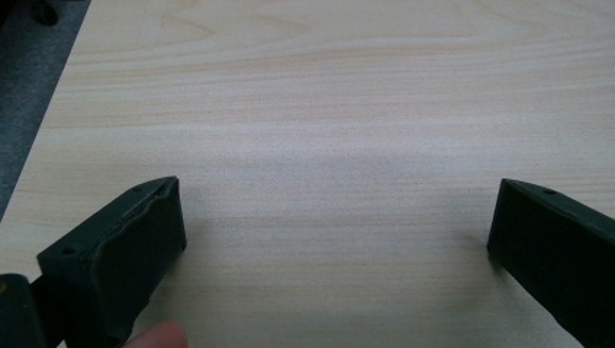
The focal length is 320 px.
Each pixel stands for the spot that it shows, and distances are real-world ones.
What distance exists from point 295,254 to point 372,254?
0.077 feet

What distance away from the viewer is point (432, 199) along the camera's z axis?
10.3 cm

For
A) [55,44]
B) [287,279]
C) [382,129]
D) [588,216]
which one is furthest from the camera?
[55,44]

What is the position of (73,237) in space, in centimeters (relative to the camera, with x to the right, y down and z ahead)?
(-4.3, 1.2, 5.7)

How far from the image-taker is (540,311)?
0.265 ft

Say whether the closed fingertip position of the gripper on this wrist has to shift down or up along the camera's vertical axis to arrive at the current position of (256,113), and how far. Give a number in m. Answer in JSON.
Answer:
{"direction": "up", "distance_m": 0.029}

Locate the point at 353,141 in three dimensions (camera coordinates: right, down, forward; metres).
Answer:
(0.017, -0.011, 0.113)

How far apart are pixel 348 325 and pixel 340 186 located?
42 mm

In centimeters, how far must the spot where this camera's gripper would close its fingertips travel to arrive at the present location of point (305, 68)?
5.3

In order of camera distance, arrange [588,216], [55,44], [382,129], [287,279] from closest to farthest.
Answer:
[588,216] → [287,279] → [382,129] → [55,44]

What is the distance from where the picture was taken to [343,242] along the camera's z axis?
97 mm

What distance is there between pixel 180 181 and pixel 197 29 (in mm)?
73

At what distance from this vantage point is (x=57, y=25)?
0.970 m

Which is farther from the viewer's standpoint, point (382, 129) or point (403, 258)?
point (382, 129)

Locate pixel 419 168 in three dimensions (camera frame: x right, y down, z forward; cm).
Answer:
(3.9, -0.2, 10.8)

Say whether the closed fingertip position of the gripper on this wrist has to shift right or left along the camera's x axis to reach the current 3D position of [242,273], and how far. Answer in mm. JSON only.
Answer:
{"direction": "left", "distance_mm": 30}

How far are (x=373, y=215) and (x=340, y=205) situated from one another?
11 millimetres

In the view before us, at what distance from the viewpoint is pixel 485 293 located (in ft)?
0.296

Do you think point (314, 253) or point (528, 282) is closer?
point (528, 282)

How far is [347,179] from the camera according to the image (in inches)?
4.18

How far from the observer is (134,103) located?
12.1cm

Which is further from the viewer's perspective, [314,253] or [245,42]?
[245,42]

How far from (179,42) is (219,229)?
0.285 feet

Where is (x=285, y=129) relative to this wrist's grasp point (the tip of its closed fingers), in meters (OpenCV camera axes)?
(-0.018, -0.023, 0.002)

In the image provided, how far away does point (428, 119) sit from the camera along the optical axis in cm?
11.7

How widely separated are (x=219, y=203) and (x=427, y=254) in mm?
67

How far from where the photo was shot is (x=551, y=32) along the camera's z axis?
0.452ft
